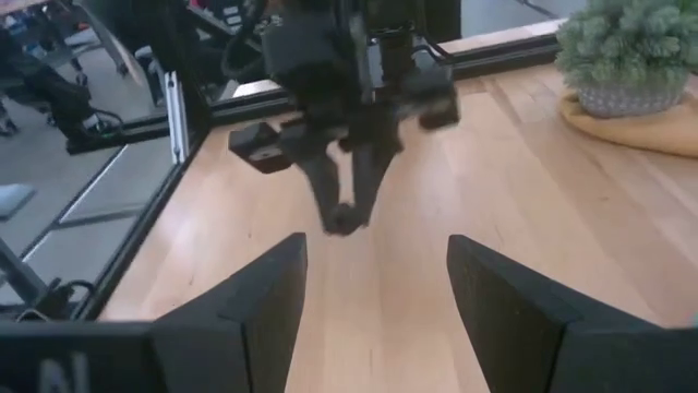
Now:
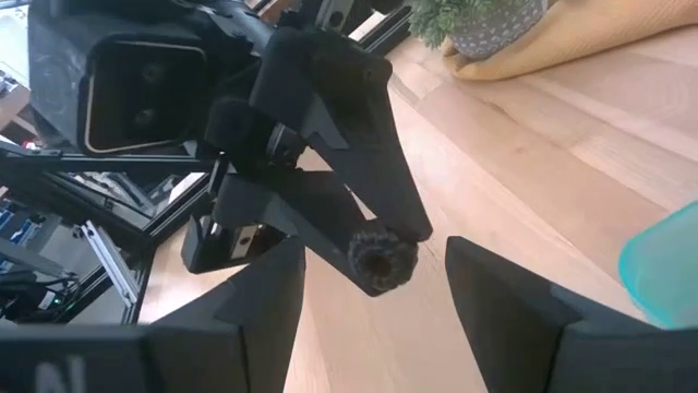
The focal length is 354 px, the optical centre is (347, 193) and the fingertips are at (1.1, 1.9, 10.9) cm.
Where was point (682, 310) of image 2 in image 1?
out of view
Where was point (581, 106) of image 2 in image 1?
[672, 191]
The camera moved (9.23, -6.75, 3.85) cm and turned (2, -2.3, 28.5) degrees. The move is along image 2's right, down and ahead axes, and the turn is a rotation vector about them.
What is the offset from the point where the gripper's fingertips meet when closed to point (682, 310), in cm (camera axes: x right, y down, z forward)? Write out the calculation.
In image 1: out of view, so can't triangulate
Depth by eye ≈ 12.9 cm
Right of the camera ≈ 12.4 cm
Down from the camera ≈ 4.3 cm
From the fingertips = (right, down, depth) - fingertips = (12.4, 4.3, 12.9) - (1.1, 1.9, 10.9) = (11.3, 2.4, 2.0) cm
Between the fingers? no
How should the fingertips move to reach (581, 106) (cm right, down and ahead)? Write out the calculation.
In image 1: (672, 191)
Lens distortion: small
Without the rotation = (672, 191) rotated by (-2, 2.3, -28.5) degrees = (657, 40)
Disparity in x = 657 - 581 = 76 px
Pixels from centre = 657 - 347 = 310 px
Depth = (focal length · move right - pixels from centre · move ahead) / disparity = (354 · 9.23 - 310 · 3.85) / 76 = (3267.42 - 1193.5) / 76 = 2073.92 / 76 = 27.3 cm
Right of the camera ≈ 18.3 cm
Down from the camera ≈ -6.8 cm
From the fingertips = (right, down, depth) - fingertips = (18.3, -6.8, 27.3) - (1.1, 1.9, 10.9) = (17.2, -8.7, 16.4) cm
Between the fingers? no
